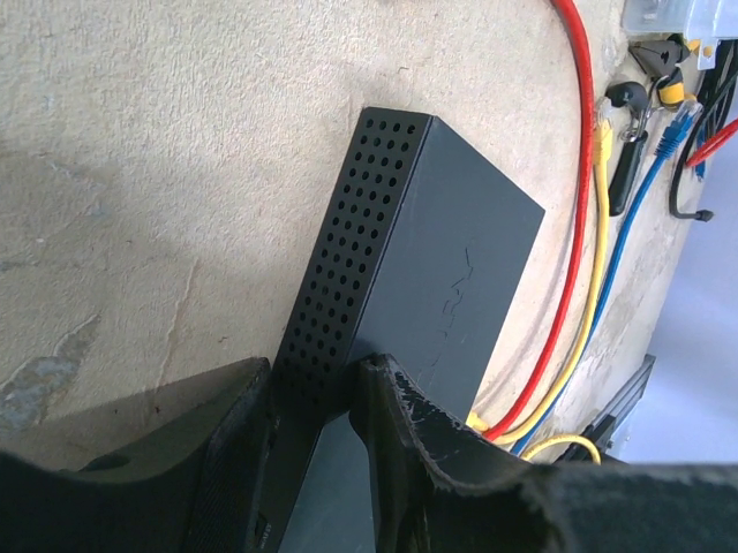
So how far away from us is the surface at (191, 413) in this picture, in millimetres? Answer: Approx. 94 mm
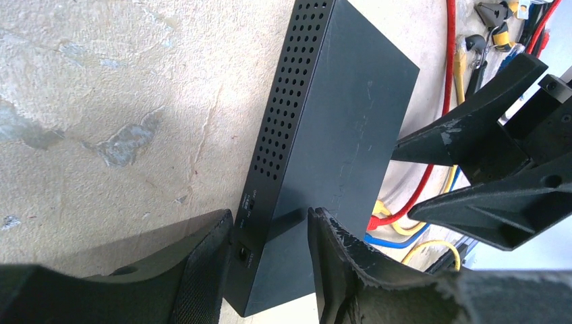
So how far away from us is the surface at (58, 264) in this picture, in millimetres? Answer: Approx. 102 mm
